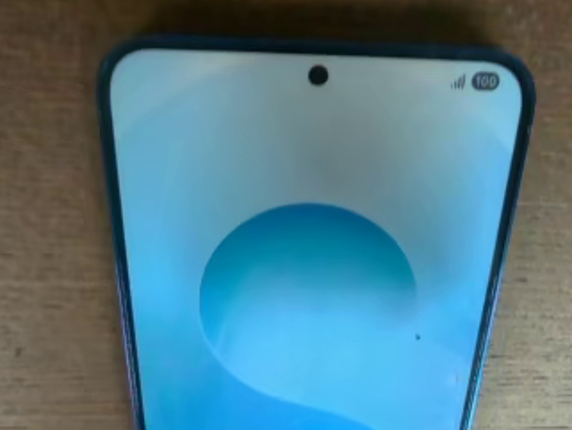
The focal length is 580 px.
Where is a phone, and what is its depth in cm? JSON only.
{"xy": [314, 161], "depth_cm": 10.2}
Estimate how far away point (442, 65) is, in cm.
9.6
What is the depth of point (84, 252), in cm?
11.9
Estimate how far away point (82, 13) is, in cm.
10.0
